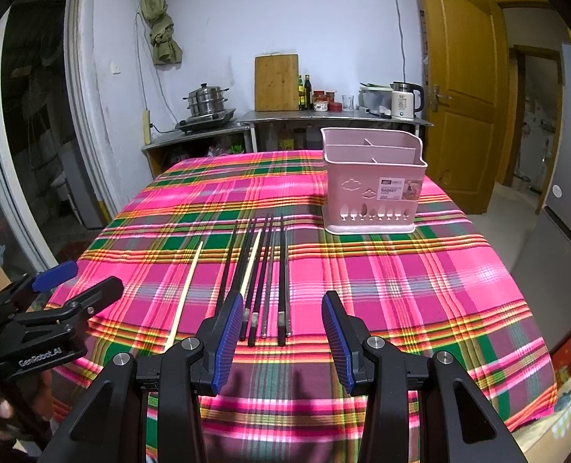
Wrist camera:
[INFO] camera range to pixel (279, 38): 130.3 centimetres
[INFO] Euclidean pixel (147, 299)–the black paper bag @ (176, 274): No black paper bag in this image
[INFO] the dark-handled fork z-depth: No dark-handled fork visible
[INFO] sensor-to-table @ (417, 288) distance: 25.3 centimetres
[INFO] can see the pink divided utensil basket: 1
